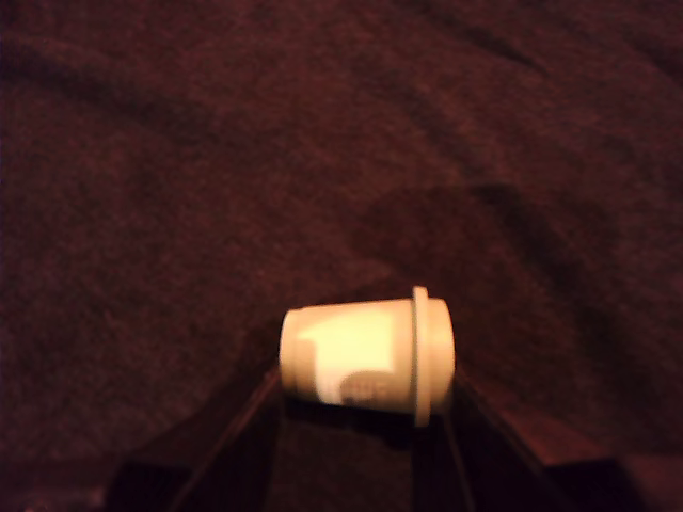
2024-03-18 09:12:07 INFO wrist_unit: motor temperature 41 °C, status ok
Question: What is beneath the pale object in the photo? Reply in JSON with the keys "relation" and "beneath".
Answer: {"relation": "under", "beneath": "dark cloth"}

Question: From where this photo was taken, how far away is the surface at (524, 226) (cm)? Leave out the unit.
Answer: 19.3

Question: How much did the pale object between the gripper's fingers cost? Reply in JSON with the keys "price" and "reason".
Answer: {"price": null, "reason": "Can't tell; a photo doesn't show what it cost."}

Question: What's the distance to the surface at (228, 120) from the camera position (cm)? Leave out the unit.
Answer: 21.1

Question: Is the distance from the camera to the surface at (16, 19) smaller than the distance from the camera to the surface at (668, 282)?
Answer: no

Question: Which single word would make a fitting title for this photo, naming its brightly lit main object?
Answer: Cup

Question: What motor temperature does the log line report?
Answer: The log line reports a motor temperature of 41 °C.

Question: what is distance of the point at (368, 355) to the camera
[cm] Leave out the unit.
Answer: 12.4

